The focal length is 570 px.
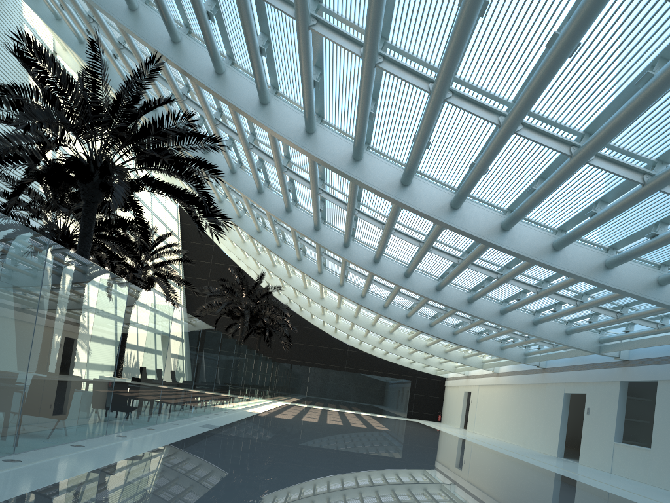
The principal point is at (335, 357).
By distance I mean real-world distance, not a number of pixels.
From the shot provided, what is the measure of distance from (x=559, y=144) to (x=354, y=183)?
400 centimetres

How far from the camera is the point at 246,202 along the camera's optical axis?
18.6 metres

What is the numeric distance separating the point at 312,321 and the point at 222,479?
109 ft

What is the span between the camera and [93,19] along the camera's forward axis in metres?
13.3

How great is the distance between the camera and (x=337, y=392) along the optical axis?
3933 centimetres

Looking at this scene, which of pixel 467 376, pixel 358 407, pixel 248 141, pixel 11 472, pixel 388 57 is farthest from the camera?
pixel 358 407

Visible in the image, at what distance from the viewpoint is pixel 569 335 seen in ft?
52.5

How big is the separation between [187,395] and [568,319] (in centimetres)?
1067

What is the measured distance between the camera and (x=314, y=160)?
33.4 feet

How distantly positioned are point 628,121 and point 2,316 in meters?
6.97

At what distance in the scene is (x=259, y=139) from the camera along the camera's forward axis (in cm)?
1318

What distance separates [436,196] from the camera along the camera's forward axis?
9.97 meters

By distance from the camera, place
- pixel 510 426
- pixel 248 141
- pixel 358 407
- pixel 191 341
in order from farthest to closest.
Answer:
pixel 358 407 > pixel 510 426 > pixel 191 341 > pixel 248 141

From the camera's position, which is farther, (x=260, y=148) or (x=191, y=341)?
(x=191, y=341)

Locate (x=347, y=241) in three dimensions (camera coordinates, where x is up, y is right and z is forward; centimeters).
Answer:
(314, 33, 1542)

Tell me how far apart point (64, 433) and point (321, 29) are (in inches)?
253

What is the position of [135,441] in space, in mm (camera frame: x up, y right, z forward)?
(-1410, -3357, 9581)

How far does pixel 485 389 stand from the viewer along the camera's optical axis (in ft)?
99.2

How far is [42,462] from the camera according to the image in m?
6.69

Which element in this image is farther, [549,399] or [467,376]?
[467,376]

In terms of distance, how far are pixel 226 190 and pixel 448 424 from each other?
79.4 ft

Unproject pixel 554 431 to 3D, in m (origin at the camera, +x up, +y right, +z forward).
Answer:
(-2.63, 7.86, 20.41)

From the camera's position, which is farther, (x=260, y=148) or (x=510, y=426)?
(x=510, y=426)
